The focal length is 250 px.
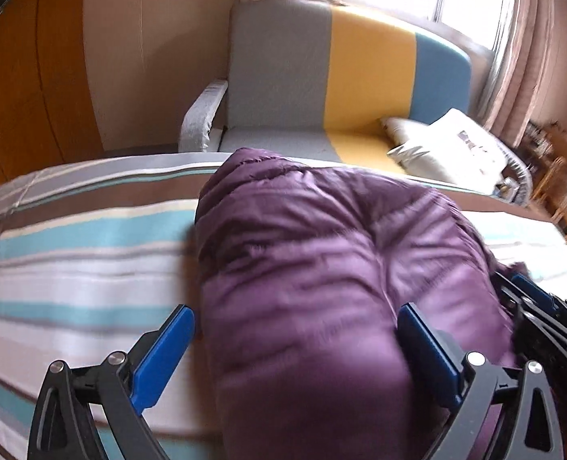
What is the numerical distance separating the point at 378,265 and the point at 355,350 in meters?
0.059

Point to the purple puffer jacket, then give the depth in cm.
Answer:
[315, 251], 13.0 cm

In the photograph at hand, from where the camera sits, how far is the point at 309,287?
116 mm

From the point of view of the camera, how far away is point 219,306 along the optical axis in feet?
0.408

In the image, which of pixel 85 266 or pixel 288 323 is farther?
pixel 85 266

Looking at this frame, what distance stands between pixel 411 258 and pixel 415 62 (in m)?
1.045

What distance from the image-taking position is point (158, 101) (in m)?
1.060

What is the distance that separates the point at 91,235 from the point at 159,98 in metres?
1.163

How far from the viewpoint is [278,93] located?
805mm

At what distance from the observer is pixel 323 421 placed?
0.231 feet

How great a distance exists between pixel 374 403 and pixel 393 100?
1058 millimetres

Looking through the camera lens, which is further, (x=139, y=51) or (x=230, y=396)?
(x=139, y=51)

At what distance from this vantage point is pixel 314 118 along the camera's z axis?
869mm

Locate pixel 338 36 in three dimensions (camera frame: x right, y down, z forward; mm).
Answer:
(194, -716, 689)

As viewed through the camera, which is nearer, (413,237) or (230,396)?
(230,396)

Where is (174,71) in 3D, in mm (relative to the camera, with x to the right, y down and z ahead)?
(-551, -797, 963)

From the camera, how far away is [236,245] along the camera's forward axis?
0.466ft

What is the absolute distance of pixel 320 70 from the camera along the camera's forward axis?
762 mm

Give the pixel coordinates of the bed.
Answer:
[73,251]
